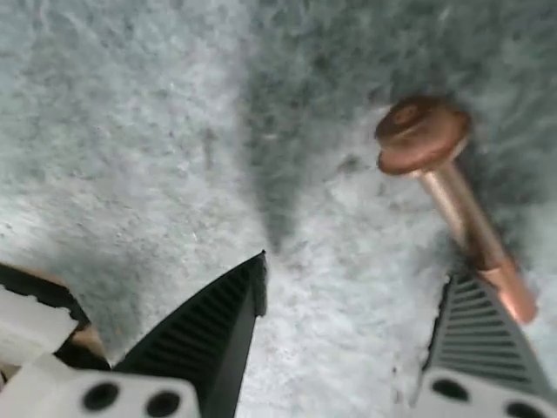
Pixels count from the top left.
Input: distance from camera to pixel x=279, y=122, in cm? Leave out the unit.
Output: 10.3
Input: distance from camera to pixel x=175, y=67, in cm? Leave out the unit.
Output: 10.1
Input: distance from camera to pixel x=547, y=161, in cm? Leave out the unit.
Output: 9.3
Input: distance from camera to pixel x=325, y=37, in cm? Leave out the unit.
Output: 8.9
